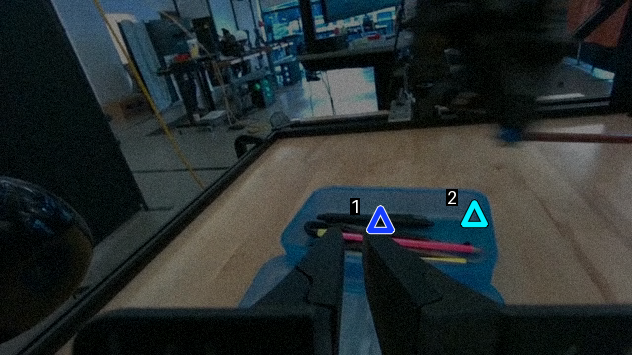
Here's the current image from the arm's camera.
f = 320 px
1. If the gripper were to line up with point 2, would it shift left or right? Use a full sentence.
To reach point 2, the hand has to go right.
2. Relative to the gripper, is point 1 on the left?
No
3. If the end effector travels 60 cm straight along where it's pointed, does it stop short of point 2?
No
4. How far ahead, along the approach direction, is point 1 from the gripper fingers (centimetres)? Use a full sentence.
Along where the gripper points, the separation between its tips and point 1 is 27.3 cm.
